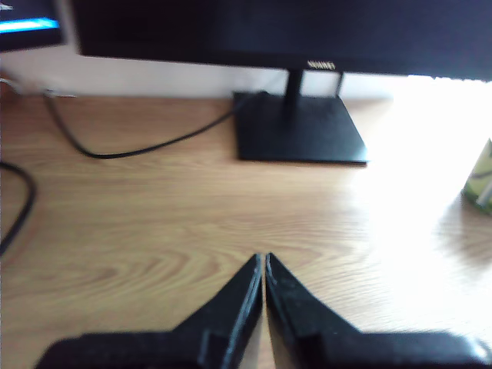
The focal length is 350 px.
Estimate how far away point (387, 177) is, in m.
0.450
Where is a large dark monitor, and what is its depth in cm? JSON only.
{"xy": [277, 30], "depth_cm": 37.9}
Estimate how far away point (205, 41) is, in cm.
38.3
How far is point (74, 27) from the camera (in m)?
0.363
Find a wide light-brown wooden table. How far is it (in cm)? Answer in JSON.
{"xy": [154, 231], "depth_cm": 34.7}
